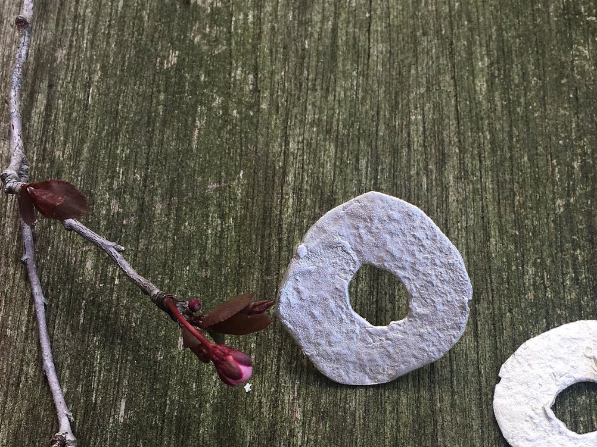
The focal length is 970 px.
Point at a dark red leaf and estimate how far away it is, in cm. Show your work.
Location: (238, 316)
Opposite edges: (199, 322), (273, 303)
Size in pixels = √((273 - 199)² + (322 - 303)²) = 76 px
Physical size ≈ 1.2 cm
Depth = focal length × physical size / size in pixels = 970 × 1.2 / 76 = 15.3 cm
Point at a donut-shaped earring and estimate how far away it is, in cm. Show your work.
Location: (389, 252)
Opposite edges: (305, 352), (440, 231)
Size in pixels = √((440 - 305)² + (352 - 231)²) = 181 px
Physical size ≈ 3.1 cm
Depth = focal length × physical size / size in pixels = 970 × 3.1 / 181 = 16.6 cm
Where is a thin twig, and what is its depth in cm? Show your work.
Location: (46, 339)
Opposite edges: (22, 222), (70, 446)
Size in pixels = √((70 - 22)² + (446 - 222)²) = 229 px
Physical size ≈ 4.0 cm
Depth = focal length × physical size / size in pixels = 970 × 4.0 / 229 = 16.9 cm
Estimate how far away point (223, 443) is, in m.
0.169
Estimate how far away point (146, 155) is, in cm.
18.2
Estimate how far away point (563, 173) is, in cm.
18.3
